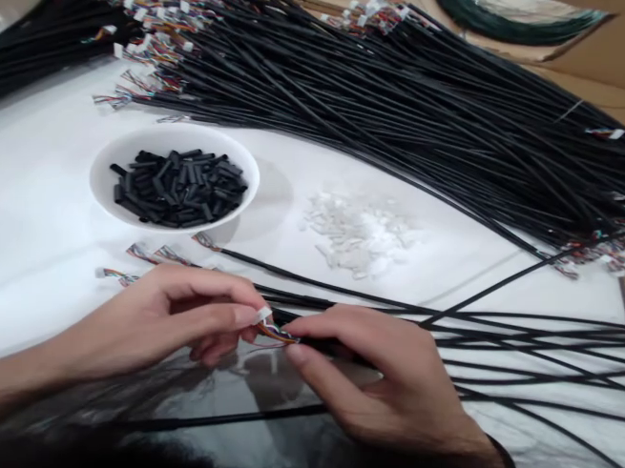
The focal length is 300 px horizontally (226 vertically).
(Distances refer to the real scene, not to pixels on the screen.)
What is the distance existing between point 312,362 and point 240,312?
5.5 cm

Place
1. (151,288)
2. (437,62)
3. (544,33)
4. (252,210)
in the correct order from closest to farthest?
1. (151,288)
2. (252,210)
3. (437,62)
4. (544,33)

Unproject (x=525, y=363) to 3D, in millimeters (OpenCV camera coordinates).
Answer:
(177, 143, 279)

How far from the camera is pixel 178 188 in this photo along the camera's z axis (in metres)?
0.236

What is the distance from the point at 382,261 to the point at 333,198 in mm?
88

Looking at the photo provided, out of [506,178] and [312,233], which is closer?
[312,233]

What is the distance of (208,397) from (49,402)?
0.099 m

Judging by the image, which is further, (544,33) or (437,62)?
(544,33)

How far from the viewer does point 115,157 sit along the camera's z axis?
0.209m

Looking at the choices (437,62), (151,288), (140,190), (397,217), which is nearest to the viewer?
(151,288)

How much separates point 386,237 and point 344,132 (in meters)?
0.140

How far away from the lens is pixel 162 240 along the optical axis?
24.0cm

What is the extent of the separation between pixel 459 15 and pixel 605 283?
476mm

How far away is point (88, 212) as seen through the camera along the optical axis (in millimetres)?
230

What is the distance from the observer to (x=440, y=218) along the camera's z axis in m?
0.313

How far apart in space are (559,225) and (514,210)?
4.7cm

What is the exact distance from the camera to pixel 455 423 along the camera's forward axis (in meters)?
0.164

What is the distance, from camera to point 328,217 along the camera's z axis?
275mm

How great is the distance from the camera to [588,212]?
29.5 centimetres

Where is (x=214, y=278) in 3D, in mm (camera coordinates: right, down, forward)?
(-56, 33, 168)

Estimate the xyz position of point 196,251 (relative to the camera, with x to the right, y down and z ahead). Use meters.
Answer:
(-0.096, 0.019, 0.241)

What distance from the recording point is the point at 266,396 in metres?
0.223
